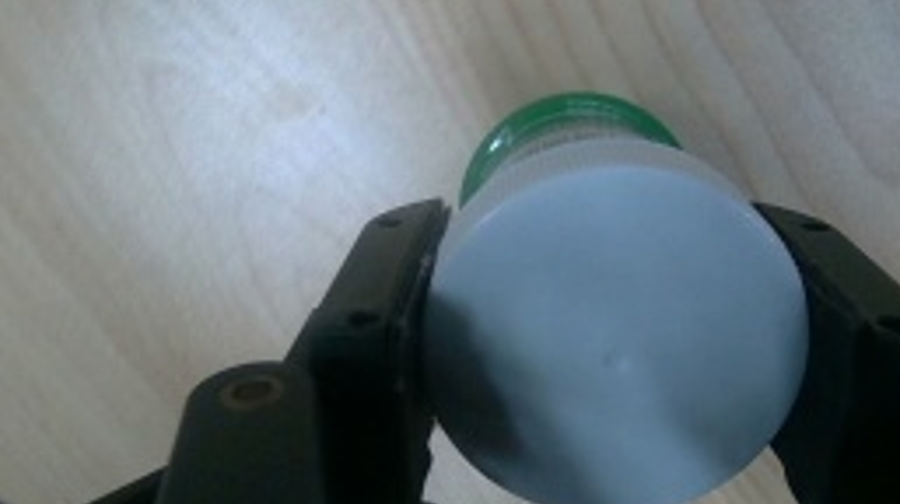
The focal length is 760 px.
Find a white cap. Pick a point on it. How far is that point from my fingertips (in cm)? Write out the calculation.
Where the fingertips would meet: at (577, 274), depth ≈ 11.2 cm
White cap: at (618, 306), depth ≈ 7.7 cm
Forward = object depth - fingertip depth = 7.7 - 11.2 = -3.5 cm
Right of the fingertips ≈ 0.1 cm
Down from the fingertips ≈ 0.1 cm
Distance = sqrt(forward^2 + right^2 + down^2) = sqrt((-3.5)^2 + 0.1^2 + 0.1^2) = 3.5 cm
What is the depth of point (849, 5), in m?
0.15
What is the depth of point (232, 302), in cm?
16.9
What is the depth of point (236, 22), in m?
0.15
